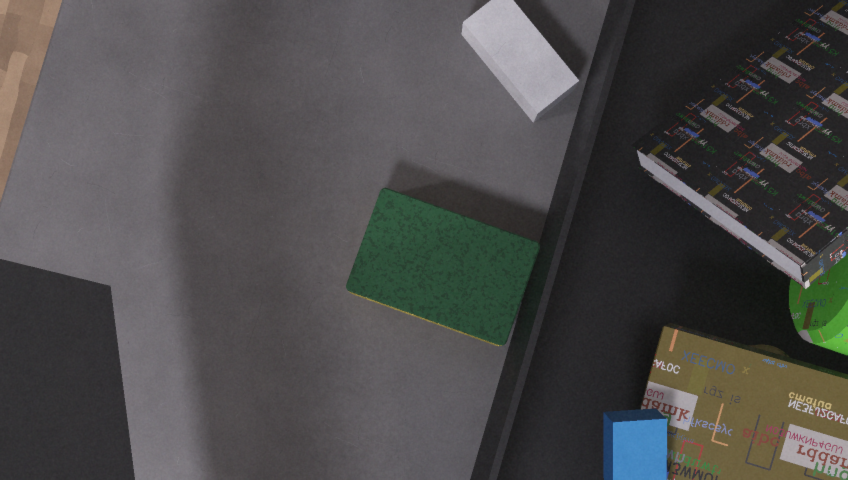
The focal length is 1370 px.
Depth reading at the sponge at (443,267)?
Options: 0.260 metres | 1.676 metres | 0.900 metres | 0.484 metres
0.900 metres
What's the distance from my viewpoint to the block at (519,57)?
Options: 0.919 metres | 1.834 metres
0.919 metres
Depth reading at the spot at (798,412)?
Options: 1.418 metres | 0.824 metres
0.824 metres
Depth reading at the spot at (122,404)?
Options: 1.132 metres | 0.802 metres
0.802 metres
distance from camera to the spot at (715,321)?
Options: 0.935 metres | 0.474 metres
0.935 metres
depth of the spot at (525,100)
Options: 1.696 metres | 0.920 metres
0.920 metres
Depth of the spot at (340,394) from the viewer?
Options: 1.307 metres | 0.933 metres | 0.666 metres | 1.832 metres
0.933 metres
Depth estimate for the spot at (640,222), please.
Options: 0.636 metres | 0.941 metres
0.941 metres
